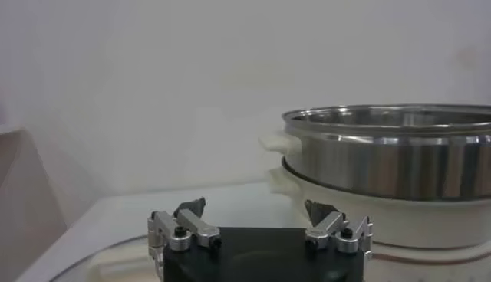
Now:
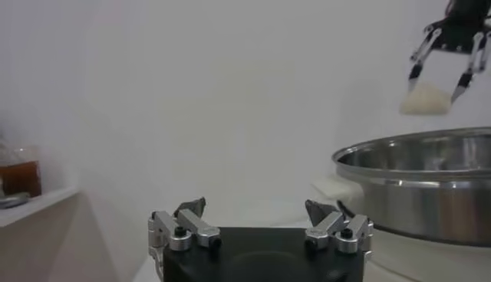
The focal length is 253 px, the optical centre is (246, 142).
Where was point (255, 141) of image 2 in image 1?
[218, 98]
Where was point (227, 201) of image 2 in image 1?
[184, 157]
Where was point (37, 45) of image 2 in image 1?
out of view
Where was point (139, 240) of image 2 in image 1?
[89, 187]
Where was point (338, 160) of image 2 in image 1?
[290, 119]
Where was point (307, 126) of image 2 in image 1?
[273, 90]
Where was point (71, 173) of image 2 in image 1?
[13, 109]
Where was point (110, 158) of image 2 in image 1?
[59, 97]
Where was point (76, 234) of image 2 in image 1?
[18, 175]
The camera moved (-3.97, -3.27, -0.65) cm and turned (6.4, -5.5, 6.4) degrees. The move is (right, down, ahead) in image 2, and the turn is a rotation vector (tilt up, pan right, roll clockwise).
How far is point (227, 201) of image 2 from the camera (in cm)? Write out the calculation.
Match in image 1: (184, 157)
Lens distortion: small
With the camera's turn undone = (184, 157) rotated by (-6.4, 5.5, -6.4) degrees = (212, 191)
Shift in x = 212 - 227 = -15 px
Pixels from centre = 212 - 246 = -34 px
Depth = (focal length * move right - pixels from centre * move ahead) / shift = (253 * (-3.97) - (-34) * (-0.65)) / (-15) = (-1004.41 - 22.1) / (-15) = -1026.51 / (-15) = 68.4 cm
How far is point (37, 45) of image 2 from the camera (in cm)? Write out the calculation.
Match in image 1: out of view, so can't triangulate
Depth ~ 61.9 cm
